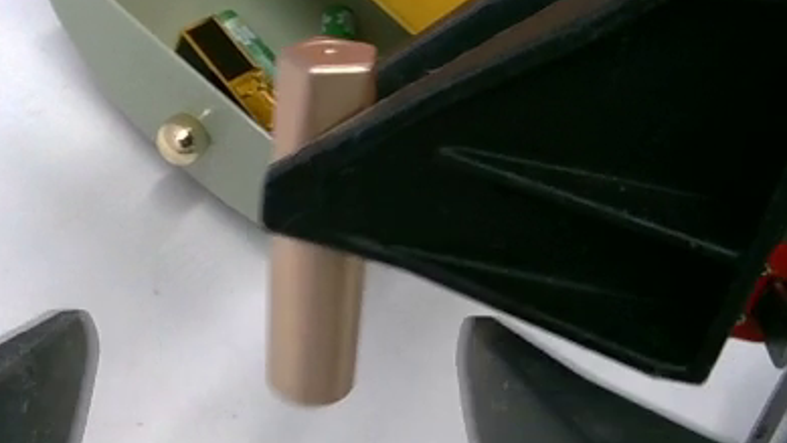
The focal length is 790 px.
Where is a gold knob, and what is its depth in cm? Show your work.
Position in the image: (181, 138)
Edge pixels: (163, 157), (199, 122)
Size in pixels = sqrt((199 - 163)^2 + (157 - 122)^2) = 50 px
Physical size ≈ 2.2 cm
Distance from the camera = focal length * physical size / size in pixels = 790 * 2.2 / 50 = 34.8 cm
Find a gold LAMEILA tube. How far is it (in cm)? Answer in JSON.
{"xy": [324, 75], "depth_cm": 14.1}
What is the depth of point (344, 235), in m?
0.139
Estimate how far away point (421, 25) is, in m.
0.354
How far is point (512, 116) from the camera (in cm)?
11.9
